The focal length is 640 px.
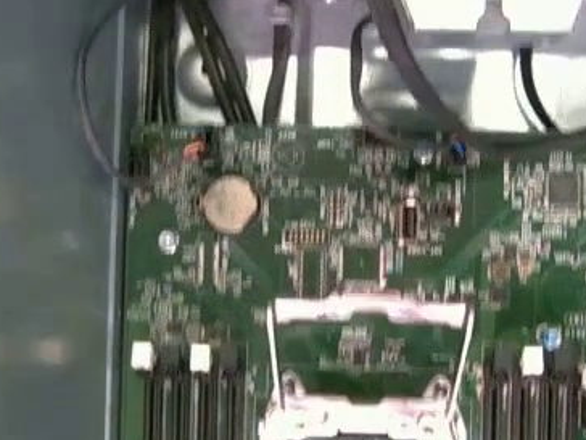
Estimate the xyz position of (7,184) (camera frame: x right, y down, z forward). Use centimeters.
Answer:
(-7.2, -0.9, 16.6)

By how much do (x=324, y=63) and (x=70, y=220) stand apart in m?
0.12

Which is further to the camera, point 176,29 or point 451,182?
point 176,29

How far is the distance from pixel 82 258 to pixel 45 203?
32 millimetres

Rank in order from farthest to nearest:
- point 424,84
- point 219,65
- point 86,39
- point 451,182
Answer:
1. point 219,65
2. point 451,182
3. point 86,39
4. point 424,84

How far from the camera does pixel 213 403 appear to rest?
0.768ft

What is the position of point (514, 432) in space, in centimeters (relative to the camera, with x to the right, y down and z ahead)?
(8.0, 7.7, 22.5)

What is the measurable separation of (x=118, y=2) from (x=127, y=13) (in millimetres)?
24

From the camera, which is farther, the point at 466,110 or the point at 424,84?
the point at 466,110

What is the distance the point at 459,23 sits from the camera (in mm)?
156

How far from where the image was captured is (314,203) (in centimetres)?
23.9

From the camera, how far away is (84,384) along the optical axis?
21.6 cm

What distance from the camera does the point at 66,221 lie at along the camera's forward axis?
0.20m

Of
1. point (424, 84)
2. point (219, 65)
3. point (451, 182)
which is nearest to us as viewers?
point (424, 84)

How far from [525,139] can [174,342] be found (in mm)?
151

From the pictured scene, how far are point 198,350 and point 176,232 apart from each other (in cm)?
4.7

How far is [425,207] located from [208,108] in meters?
0.10

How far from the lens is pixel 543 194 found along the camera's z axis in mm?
232

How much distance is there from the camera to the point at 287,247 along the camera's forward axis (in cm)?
23.9

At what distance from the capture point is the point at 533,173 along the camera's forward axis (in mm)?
233

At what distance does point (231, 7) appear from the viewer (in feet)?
0.87

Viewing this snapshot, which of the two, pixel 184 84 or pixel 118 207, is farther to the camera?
pixel 184 84

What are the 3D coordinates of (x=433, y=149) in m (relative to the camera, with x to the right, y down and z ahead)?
(0.053, -0.026, 0.237)
